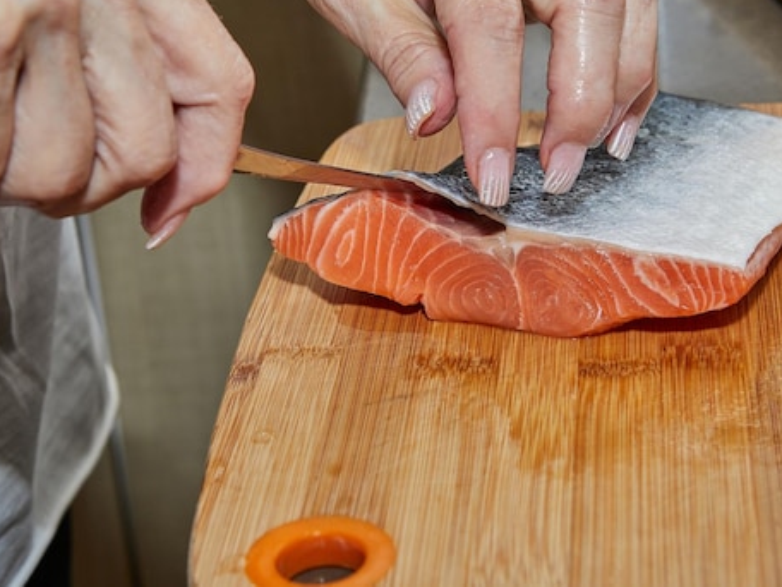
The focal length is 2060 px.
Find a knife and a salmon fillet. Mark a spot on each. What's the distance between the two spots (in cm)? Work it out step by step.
Knife: at (312, 172), depth ≈ 64.4 cm
Salmon fillet: at (580, 234), depth ≈ 66.5 cm
Difference in the image plane ≈ 8.7 cm
Depth difference = 66.5 - 64.4 = 2.1 cm
Distance = sqrt(difference in the image plane^2 + depth difference^2) = sqrt(8.7^2 + 2.1^2) = 8.9 cm
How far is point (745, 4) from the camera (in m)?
0.881
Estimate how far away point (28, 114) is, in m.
0.518
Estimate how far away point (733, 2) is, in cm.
88.4
